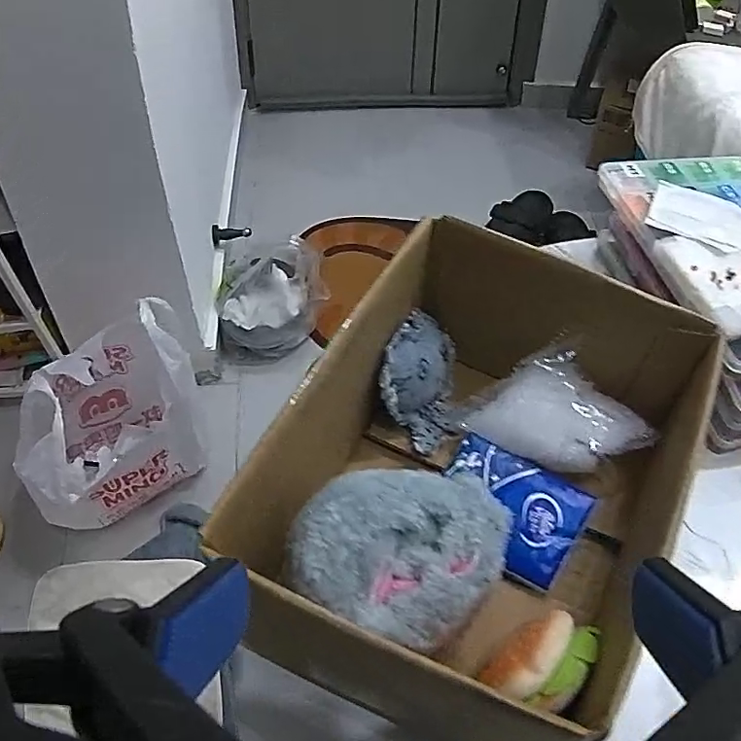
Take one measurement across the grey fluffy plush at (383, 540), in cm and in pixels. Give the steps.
Physical span ≈ 7.9 cm
Endpoints: (301, 508), (495, 584)
Span in the image = √((495 − 301)² + (584 − 508)²) = 208 px
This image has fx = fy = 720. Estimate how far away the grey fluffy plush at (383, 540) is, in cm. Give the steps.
Depth = focal length × physical span / span in the image = 720 × 7.9 / 208 = 27.3 cm
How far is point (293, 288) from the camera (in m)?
1.265
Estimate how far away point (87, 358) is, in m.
0.987
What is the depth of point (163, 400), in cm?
97.2
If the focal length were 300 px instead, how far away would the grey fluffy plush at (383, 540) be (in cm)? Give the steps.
Depth = focal length × physical span / span in the image = 300 × 7.9 / 208 = 11.4 cm
